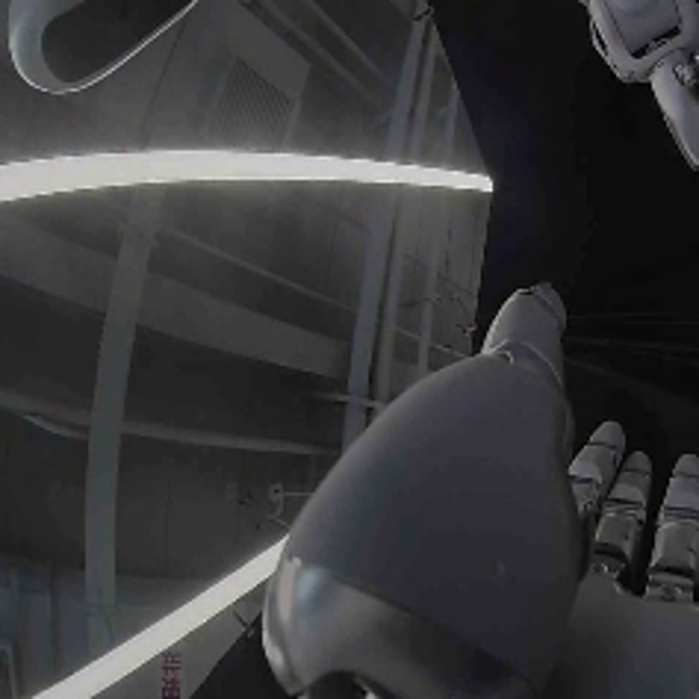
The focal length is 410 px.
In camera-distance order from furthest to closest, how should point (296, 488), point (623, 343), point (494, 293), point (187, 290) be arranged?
1. point (296, 488)
2. point (187, 290)
3. point (494, 293)
4. point (623, 343)

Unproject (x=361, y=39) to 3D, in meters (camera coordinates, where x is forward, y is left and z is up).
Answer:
(2.993, 0.033, 2.036)

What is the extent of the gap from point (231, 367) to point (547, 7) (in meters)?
2.311

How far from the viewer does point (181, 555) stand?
2463 millimetres

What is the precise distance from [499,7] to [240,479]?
260.2 cm

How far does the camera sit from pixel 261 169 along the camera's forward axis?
1795mm

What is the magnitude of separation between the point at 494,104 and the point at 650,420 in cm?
131.2

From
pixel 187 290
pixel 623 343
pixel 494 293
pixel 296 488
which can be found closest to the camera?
pixel 623 343

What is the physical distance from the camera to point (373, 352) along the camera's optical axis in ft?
9.007

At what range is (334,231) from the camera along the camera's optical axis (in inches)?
114.30

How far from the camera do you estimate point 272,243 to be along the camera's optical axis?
265.6cm

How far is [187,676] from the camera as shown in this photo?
217.6 cm

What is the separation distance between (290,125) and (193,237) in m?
0.894

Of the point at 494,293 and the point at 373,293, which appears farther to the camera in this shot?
the point at 373,293

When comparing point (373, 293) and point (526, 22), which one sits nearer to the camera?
point (526, 22)

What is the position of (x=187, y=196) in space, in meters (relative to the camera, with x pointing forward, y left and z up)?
(2.314, 0.995, 0.693)

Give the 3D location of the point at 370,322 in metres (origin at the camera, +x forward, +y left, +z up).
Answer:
(2.740, -0.138, 0.145)

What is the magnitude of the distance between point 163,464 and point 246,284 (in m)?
1.017

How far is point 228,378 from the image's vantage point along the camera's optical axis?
2573 mm

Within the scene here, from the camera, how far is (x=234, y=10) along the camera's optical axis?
2331 mm

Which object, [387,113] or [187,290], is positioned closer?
[187,290]

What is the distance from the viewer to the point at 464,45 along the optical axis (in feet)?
5.047

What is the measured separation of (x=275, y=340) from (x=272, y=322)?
0.085 metres
